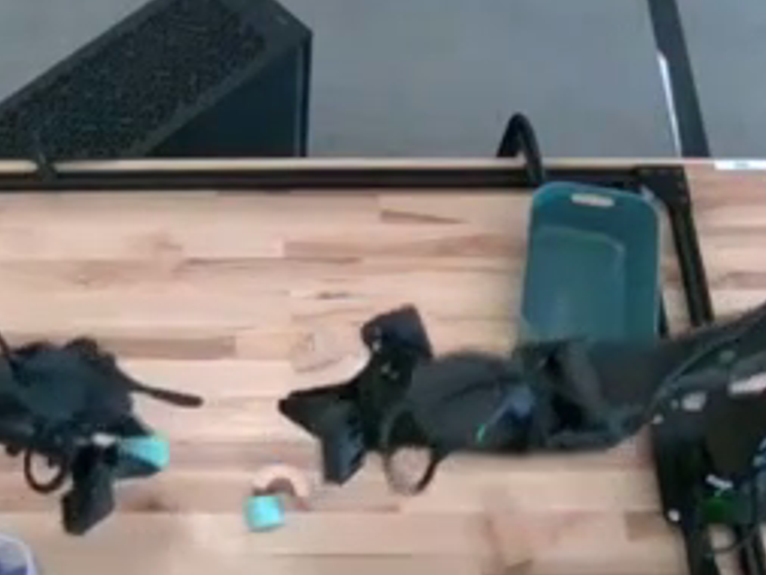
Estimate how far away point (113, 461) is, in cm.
85.7
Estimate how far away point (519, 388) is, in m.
0.64
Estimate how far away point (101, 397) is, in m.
0.82
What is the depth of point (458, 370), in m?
0.65
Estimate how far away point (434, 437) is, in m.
0.73
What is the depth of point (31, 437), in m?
0.82
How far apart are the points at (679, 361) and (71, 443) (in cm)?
49.7
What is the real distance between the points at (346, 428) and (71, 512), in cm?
27.3
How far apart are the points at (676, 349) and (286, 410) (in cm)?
30.4
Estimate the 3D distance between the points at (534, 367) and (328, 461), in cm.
16.2
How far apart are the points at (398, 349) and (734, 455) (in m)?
0.39
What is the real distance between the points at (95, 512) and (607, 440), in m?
0.41
